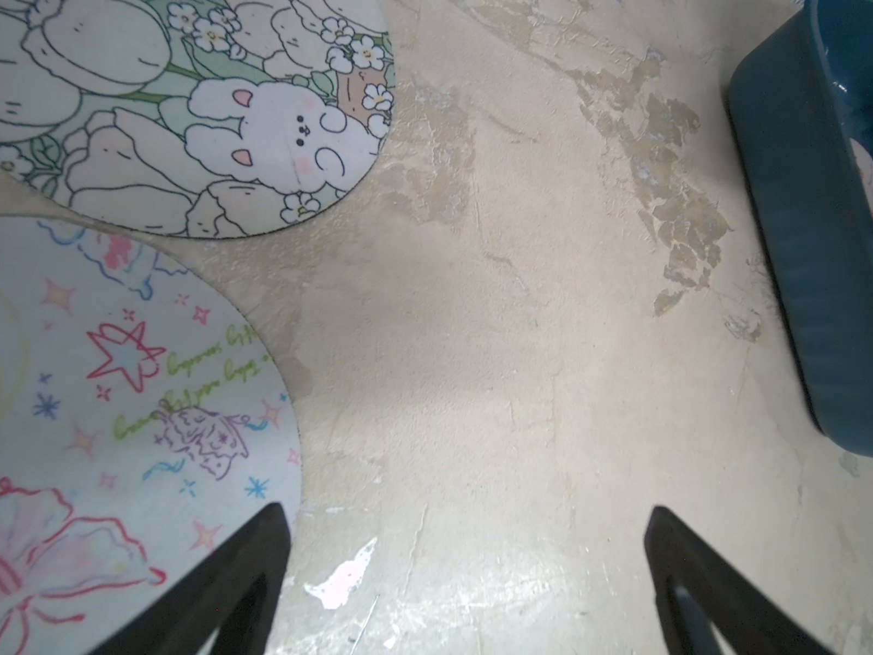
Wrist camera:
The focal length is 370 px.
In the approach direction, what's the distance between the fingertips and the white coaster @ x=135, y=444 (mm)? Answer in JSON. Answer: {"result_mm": 37}
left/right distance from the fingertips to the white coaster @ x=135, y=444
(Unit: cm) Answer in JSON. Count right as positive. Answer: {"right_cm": -12.4}
